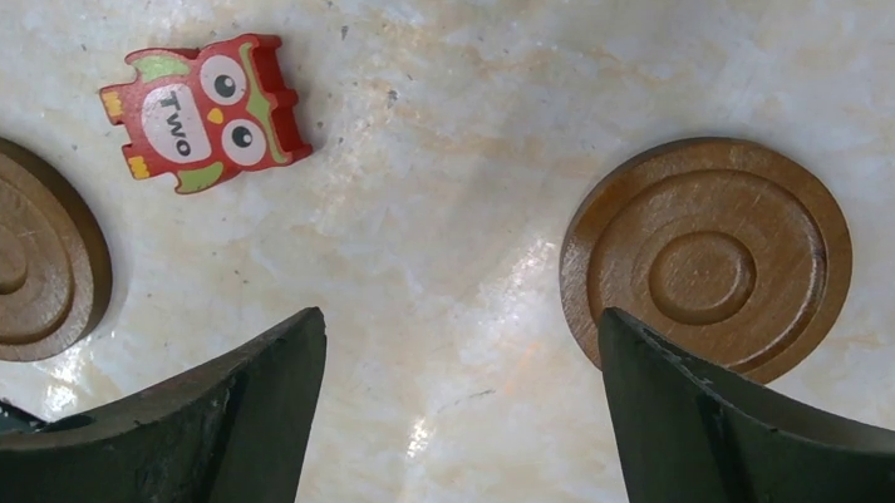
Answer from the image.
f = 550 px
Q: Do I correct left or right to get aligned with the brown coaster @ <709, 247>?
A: Right.
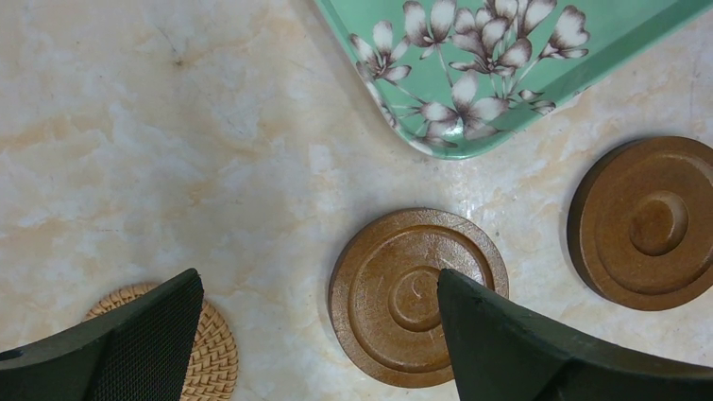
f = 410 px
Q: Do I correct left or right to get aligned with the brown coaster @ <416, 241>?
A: Right.
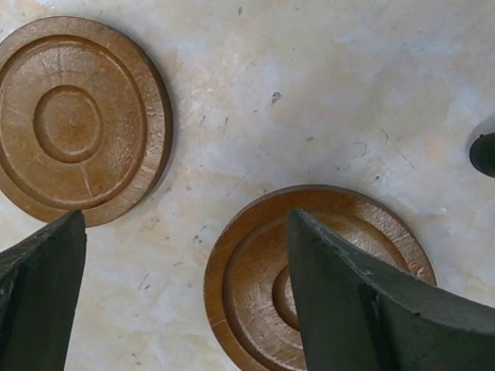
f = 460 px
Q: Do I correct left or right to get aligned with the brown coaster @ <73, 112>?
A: Left.
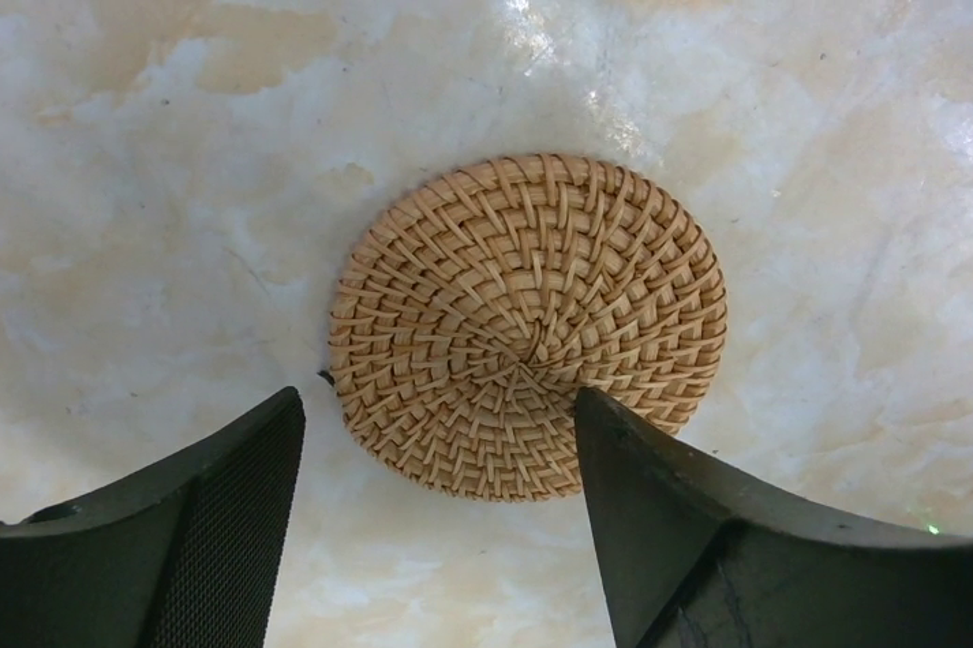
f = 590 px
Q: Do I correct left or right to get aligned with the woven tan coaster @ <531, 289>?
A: Right.
